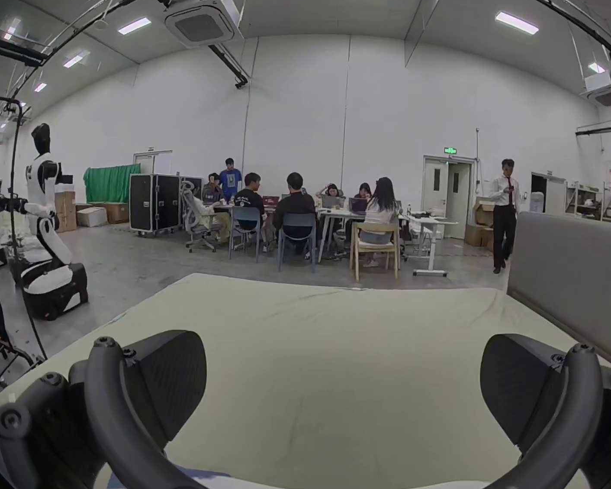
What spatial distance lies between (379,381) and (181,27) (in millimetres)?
4219

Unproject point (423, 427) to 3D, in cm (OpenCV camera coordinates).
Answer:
(26.4, 46.6, 45.5)

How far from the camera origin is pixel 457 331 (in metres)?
0.865

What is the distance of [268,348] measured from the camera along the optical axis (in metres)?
0.840

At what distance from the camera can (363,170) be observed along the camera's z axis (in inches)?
223.32

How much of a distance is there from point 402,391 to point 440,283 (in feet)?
8.441

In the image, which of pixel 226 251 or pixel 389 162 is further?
pixel 389 162

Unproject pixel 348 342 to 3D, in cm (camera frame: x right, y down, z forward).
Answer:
(14.9, 37.2, 87.5)

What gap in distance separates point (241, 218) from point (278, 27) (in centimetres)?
545.0

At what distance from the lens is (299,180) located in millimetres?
3012

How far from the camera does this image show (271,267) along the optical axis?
335.3 centimetres

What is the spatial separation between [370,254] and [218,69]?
21.319 ft

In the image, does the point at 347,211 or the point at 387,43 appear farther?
the point at 387,43

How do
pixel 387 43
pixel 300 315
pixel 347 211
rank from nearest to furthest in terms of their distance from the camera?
1. pixel 300 315
2. pixel 347 211
3. pixel 387 43

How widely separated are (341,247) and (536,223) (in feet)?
12.197

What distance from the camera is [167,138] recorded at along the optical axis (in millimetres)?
6243

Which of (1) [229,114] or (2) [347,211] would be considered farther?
(1) [229,114]

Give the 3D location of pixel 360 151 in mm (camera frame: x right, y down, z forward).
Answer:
(1311, -2255, 5588)

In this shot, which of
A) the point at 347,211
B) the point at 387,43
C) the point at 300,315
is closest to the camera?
the point at 300,315

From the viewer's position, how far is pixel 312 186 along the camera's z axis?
592.9 cm

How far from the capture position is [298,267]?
3464 mm

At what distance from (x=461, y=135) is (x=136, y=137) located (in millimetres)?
9814

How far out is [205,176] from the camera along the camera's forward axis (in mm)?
6290
